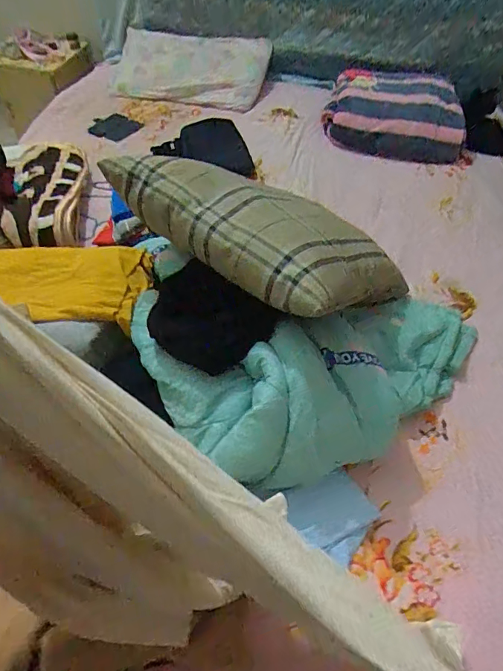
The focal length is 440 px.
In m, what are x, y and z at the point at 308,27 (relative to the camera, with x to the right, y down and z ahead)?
(0.195, -1.054, 1.508)

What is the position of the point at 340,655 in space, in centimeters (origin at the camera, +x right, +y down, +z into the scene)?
(14.2, 50.9, 70.2)

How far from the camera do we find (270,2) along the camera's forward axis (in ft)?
4.355

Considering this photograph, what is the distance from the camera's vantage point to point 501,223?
1.356 m

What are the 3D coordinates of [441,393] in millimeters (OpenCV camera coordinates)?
(432, 131, 1003)

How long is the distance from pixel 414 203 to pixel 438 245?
167 millimetres

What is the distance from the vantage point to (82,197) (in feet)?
4.350

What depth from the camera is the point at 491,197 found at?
137.2 centimetres

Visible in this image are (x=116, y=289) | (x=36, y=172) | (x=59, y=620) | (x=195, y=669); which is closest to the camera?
(x=59, y=620)

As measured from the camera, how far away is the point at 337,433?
854 millimetres

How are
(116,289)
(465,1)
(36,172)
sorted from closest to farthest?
1. (116,289)
2. (36,172)
3. (465,1)

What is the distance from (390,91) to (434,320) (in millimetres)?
853

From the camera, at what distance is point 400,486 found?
885 mm

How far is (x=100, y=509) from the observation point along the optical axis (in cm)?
47.5

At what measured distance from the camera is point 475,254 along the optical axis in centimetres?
140.4

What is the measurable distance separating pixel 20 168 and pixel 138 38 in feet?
2.727

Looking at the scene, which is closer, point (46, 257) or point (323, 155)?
point (46, 257)

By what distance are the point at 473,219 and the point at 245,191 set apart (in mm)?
912

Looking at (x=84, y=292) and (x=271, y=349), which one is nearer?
(x=271, y=349)

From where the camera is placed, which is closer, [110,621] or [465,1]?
[110,621]

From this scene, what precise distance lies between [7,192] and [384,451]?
109.0 cm

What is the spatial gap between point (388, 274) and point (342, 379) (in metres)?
0.375

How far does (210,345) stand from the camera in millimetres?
857
